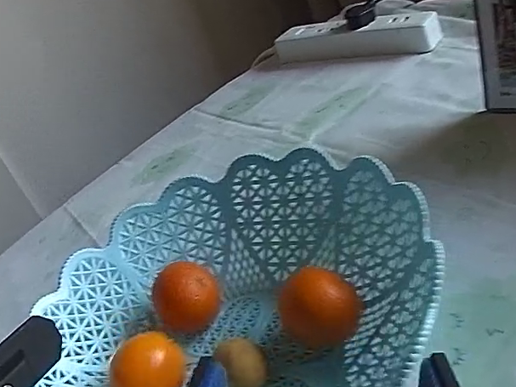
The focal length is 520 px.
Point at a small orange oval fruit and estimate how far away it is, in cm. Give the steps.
Position in the image: (320, 309)
Edges: (285, 282), (351, 334)
Apparent size = √((351 - 285)² + (334 - 282)²) = 84 px
Actual size ≈ 3.7 cm
Depth = focal length × actual size / apparent size = 520 × 3.7 / 84 = 22.9 cm
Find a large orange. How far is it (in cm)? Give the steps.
Position in the image: (183, 289)
Edges: (186, 260), (186, 332)
Apparent size = 332 - 260 = 72 px
Actual size ≈ 3.9 cm
Depth = focal length × actual size / apparent size = 520 × 3.9 / 72 = 28.2 cm
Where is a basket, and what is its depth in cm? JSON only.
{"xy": [268, 220], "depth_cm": 30.2}
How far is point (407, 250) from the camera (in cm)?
22.8
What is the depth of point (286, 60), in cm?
57.3
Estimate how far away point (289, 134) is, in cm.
42.8
